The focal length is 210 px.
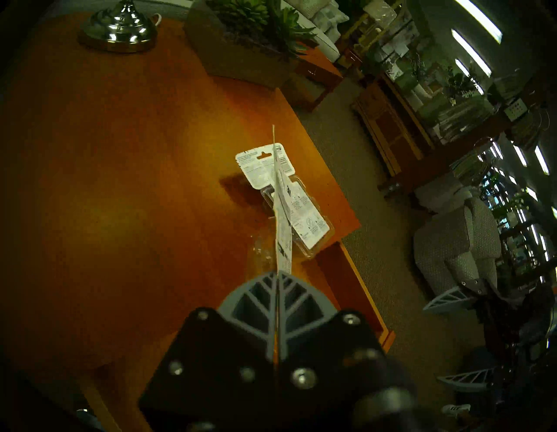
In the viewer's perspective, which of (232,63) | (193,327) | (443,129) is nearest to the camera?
(193,327)

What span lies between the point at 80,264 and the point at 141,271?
0.053m

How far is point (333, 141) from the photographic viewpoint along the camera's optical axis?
210.5cm

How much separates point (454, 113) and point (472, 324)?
2861 millimetres

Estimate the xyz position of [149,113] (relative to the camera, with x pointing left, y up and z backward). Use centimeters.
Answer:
(17.5, 14.0, -26.1)

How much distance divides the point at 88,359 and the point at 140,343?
4.5 cm

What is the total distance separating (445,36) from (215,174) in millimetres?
6487

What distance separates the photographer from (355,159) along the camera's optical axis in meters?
2.246

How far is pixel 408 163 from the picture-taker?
7.570 ft

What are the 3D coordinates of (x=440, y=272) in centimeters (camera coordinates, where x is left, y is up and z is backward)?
(-142.5, -48.8, -168.0)

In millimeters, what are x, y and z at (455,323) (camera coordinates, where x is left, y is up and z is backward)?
(-2078, -1242, -2073)

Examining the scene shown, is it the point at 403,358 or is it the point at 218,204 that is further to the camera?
the point at 403,358

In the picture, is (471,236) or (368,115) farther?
(368,115)

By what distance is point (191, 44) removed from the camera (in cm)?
39.0

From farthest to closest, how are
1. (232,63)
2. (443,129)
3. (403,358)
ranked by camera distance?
1. (443,129)
2. (403,358)
3. (232,63)

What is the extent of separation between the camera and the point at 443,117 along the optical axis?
5.330ft

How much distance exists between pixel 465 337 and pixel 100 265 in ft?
11.443

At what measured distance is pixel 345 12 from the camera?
268.3cm

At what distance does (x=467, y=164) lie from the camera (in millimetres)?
1588

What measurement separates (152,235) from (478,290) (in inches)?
15.24

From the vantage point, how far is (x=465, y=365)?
73.04 inches

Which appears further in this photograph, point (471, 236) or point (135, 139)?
point (471, 236)

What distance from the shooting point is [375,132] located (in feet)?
8.835
